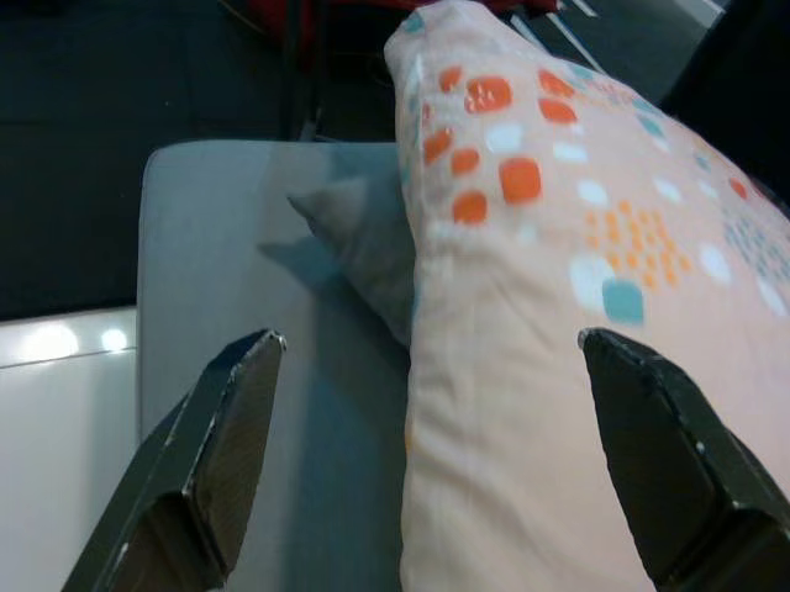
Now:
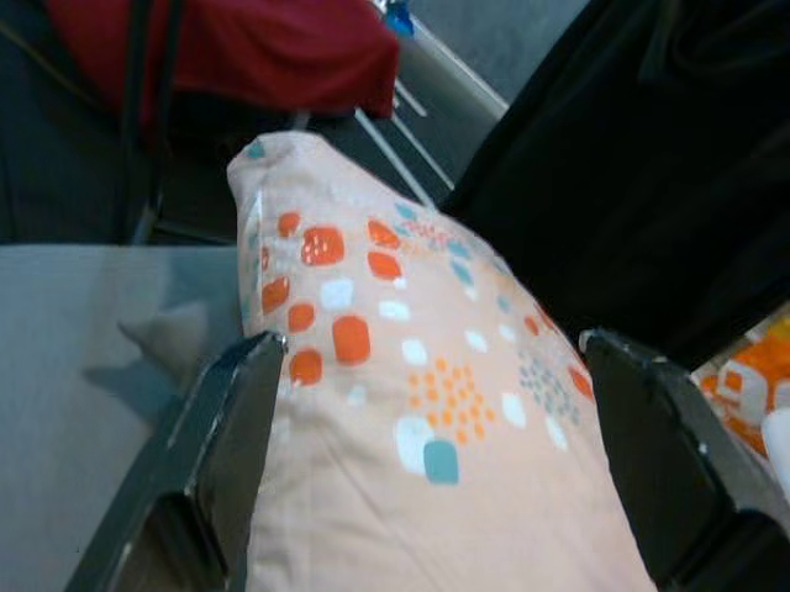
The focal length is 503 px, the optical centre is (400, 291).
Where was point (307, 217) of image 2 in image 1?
[471, 70]
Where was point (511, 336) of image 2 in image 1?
[713, 192]
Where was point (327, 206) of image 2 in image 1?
[492, 58]
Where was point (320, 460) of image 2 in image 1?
[484, 292]
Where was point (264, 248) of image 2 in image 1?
[425, 105]
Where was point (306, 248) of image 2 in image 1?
[470, 98]
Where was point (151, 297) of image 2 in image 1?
[316, 181]
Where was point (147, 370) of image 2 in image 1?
[312, 246]
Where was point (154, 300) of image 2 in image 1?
[319, 183]
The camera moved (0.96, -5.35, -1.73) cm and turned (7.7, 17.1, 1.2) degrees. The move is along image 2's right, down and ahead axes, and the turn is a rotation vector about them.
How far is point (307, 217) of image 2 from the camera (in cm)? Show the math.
Match in image 1: (471, 70)
Lens distortion: small
With the camera's turn undone = (471, 70) rotated by (-7.7, -17.1, -1.2) degrees = (316, 146)
Disparity in y = 146 - 217 = -71 px
Pixels from centre = 146 - 291 = -145 px
Depth = (focal length × move down - pixels from centre × move ahead) / disparity = (503 × (-5.35) - (-145) × (-1.73)) / (-71) = (-2691.05 - 250.85) / (-71) = -2941.9 / (-71) = 41.4 cm
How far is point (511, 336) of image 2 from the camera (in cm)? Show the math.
Match in image 1: (713, 192)
Lens distortion: small
With the camera's turn undone = (713, 192) rotated by (-7.7, -17.1, -1.2) degrees = (528, 265)
Disparity in y = 265 - 336 = -71 px
Pixels from centre = 265 - 291 = -26 px
Depth = (focal length × move down - pixels from centre × move ahead) / disparity = (503 × (-5.35) - (-26) × (-1.73)) / (-71) = (-2691.05 - 44.98) / (-71) = -2736.03 / (-71) = 38.5 cm
